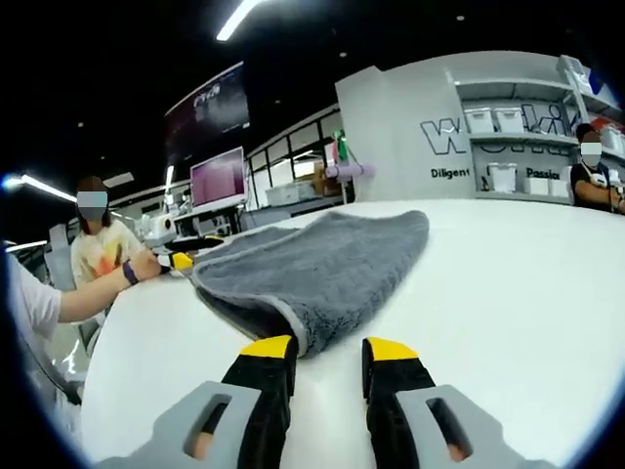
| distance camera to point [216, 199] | 88.3cm. |
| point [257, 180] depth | 573.7cm. |
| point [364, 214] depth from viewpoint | 70.5cm. |
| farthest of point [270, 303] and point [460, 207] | Point [460, 207]. |
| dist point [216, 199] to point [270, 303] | 93.3cm. |
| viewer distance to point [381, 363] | 7.7cm. |
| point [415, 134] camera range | 224.4cm. |
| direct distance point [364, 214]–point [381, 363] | 65.7cm. |
